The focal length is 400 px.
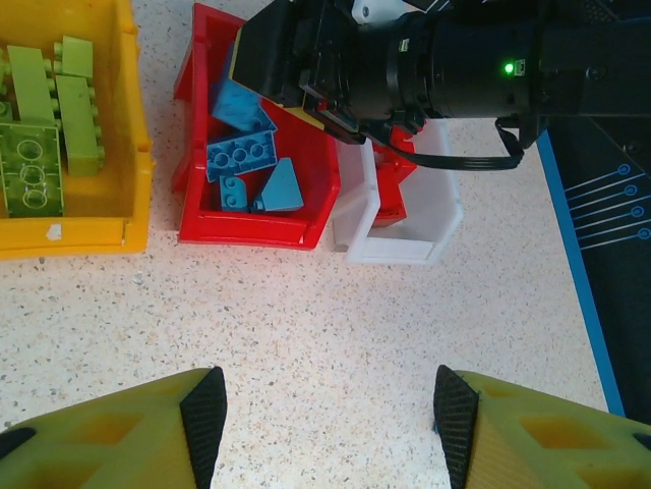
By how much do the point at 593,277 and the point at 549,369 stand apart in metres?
0.23

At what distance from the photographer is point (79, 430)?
6.4 centimetres

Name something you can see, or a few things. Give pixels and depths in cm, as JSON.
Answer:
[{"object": "yellow bin", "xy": [133, 153], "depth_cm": 25.4}, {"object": "white bin", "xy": [437, 218], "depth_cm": 42.5}]

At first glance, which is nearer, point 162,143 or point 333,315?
point 162,143

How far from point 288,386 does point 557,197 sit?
23.70 inches

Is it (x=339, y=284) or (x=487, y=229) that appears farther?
(x=487, y=229)

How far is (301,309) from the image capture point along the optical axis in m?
0.37

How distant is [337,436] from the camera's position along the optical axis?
13.95 inches

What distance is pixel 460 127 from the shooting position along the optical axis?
1.926 ft

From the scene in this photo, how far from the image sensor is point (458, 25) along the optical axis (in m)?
0.20

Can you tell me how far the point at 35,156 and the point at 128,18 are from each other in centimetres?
11.3

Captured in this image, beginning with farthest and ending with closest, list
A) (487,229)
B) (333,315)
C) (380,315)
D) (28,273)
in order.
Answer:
(487,229) → (380,315) → (333,315) → (28,273)

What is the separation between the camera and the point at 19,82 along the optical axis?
0.27m

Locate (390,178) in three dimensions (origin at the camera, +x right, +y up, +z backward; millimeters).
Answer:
(68, 69, -418)

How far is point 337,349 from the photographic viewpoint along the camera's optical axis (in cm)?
37.8

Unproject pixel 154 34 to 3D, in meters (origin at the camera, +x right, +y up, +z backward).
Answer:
(-0.160, 0.196, -0.366)

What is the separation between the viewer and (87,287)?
0.28 metres

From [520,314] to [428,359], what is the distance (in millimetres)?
191
